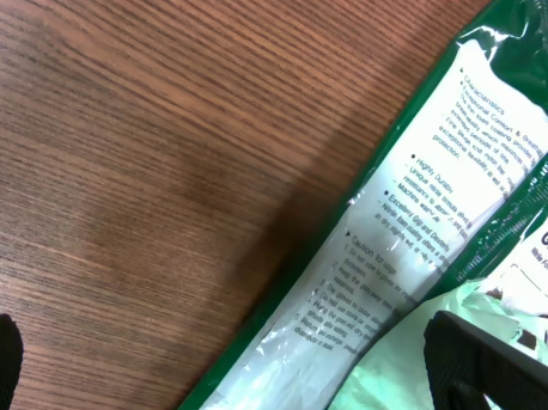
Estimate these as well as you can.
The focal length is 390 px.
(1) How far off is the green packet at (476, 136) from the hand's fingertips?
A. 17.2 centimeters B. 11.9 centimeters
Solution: B
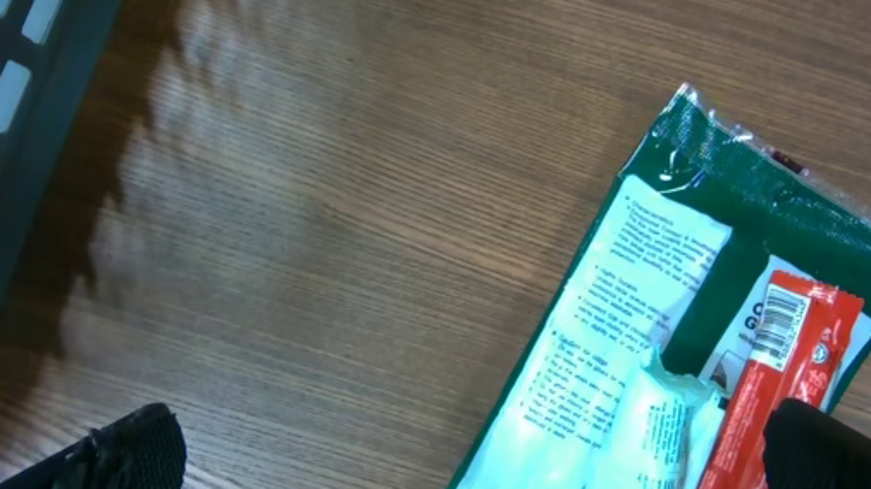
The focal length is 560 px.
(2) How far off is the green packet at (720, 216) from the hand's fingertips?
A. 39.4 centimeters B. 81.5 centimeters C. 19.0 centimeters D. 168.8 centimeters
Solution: C
